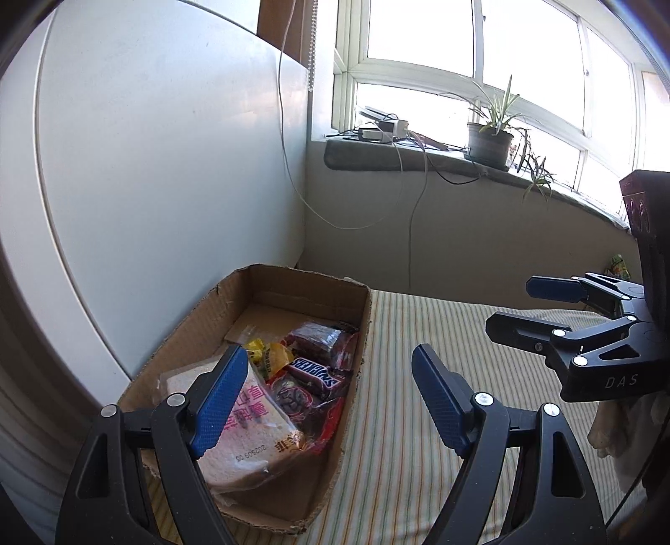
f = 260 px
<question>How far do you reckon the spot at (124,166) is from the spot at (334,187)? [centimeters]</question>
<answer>55.7cm</answer>
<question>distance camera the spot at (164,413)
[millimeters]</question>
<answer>62mm</answer>
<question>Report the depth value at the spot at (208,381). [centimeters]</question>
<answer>8.3cm</answer>
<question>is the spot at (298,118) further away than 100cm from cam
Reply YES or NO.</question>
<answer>NO</answer>
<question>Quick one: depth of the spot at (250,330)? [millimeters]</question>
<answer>292mm</answer>
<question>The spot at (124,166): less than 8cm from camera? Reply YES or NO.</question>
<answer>NO</answer>
